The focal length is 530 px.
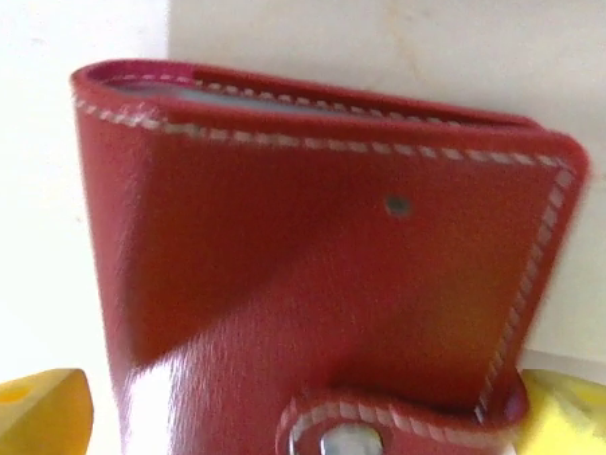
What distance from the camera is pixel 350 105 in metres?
0.081

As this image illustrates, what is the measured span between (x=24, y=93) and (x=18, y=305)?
54 mm

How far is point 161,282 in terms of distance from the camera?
0.075m

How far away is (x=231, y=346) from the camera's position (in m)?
0.079

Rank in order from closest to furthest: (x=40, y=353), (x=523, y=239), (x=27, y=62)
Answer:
(x=523, y=239) < (x=27, y=62) < (x=40, y=353)

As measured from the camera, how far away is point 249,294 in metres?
0.075

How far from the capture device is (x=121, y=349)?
0.276ft

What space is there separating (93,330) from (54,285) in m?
0.014

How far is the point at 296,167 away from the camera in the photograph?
0.067m

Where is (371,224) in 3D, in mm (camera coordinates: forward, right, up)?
(70, 9, 0)

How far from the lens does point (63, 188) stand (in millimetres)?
105

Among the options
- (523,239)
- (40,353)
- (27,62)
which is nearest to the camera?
(523,239)

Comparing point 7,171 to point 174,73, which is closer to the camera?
point 174,73

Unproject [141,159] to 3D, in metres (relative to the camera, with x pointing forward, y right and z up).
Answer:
(0.067, -0.021, 0.009)

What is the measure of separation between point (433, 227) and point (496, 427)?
0.036 m

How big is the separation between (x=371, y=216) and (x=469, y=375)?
31 mm

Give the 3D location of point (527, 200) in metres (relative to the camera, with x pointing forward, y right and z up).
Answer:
(0.069, 0.029, 0.004)

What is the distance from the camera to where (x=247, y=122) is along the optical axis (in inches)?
2.55

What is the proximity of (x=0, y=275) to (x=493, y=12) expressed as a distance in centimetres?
11.5

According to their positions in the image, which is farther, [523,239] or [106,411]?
[106,411]

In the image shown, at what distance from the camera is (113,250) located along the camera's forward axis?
7.6 cm

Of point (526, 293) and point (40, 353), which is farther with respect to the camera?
point (40, 353)

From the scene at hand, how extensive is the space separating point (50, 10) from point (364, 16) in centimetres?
5.3
